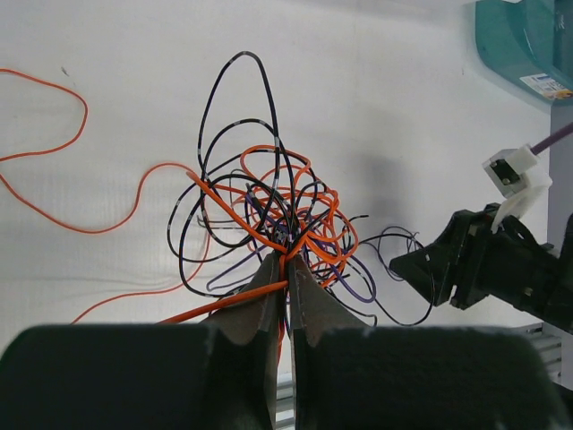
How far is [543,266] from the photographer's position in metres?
0.296

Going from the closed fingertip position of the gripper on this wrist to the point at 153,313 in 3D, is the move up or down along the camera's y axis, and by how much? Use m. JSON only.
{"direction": "down", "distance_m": 0.064}

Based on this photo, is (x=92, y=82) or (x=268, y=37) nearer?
(x=92, y=82)

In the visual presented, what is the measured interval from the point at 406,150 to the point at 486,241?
0.638 feet

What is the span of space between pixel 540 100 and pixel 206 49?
2.143ft

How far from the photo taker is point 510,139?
0.604 metres

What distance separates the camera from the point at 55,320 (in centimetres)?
28.3

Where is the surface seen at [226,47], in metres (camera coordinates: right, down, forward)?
(-0.048, -0.174, 0.347)

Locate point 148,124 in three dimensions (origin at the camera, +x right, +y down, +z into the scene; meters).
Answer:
(-0.113, -0.088, 0.313)

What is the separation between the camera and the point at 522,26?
47.1 cm

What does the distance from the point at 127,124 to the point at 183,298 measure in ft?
0.536

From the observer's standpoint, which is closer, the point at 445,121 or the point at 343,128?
the point at 343,128

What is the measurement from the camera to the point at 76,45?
0.941ft

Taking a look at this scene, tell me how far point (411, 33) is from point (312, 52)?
0.180 meters

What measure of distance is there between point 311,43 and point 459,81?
0.280 metres

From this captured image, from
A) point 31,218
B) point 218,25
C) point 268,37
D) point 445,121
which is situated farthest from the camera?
point 445,121

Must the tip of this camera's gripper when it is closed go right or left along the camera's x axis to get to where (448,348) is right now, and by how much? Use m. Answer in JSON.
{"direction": "right", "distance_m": 0.017}

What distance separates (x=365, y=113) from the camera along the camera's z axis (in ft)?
1.429

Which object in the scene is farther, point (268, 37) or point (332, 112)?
point (332, 112)

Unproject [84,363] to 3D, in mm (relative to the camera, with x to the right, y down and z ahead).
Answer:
(-17, 13, 32)

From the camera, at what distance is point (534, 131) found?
2.124ft

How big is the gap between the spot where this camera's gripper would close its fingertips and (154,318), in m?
0.212

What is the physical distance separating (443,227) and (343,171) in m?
0.203

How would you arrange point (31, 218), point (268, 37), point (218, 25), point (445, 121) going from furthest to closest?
point (445, 121)
point (268, 37)
point (218, 25)
point (31, 218)

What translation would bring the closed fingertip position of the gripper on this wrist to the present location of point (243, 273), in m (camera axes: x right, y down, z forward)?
(-0.032, 0.035, 0.210)

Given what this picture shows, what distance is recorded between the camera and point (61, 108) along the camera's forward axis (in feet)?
0.925

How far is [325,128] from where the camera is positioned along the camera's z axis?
0.405m
